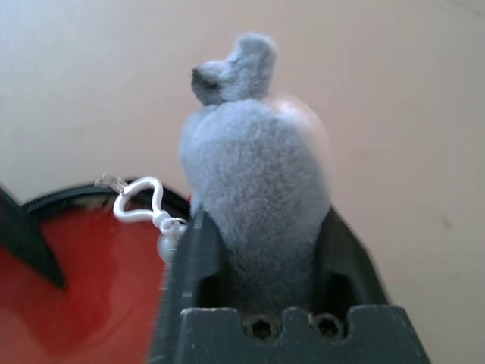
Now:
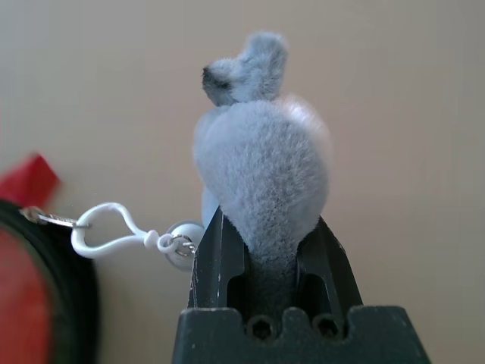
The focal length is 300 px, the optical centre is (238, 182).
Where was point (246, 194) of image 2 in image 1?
moved
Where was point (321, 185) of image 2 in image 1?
moved
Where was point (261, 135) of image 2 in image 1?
moved
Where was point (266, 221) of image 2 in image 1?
moved
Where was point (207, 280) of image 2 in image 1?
on the gripper
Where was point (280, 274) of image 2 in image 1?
moved
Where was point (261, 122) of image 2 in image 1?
moved
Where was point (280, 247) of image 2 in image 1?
moved
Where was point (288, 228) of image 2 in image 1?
moved
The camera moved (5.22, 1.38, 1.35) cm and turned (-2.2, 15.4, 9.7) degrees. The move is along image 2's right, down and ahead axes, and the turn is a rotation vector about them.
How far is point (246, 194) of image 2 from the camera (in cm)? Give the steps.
Same point in image 1: it moved, so can't triangulate
Depth ≈ 8.8 cm
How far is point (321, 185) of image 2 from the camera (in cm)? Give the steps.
Same point in image 1: it moved, so can't triangulate
Depth ≈ 8.9 cm
